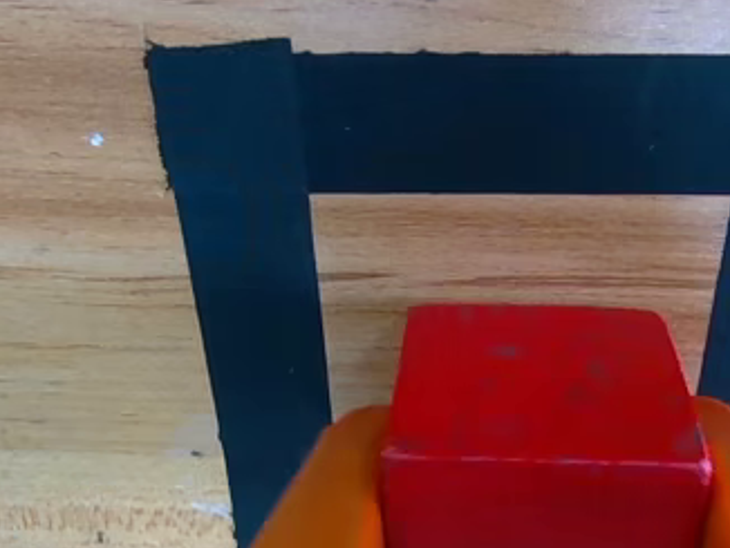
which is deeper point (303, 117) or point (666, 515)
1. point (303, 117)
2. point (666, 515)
1.
